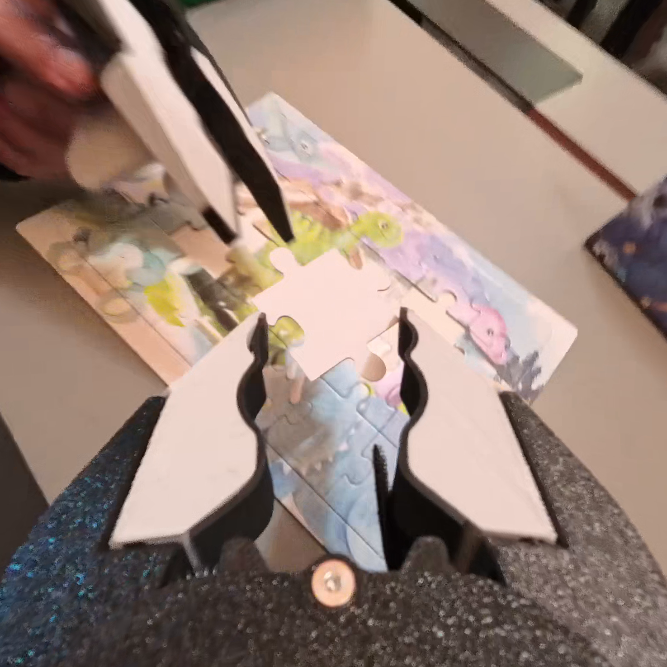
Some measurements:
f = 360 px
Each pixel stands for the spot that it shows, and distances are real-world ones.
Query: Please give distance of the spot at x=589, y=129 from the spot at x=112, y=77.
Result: 0.409 m
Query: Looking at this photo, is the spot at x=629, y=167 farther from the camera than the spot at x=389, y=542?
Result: yes
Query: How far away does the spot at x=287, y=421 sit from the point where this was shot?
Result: 0.200 m
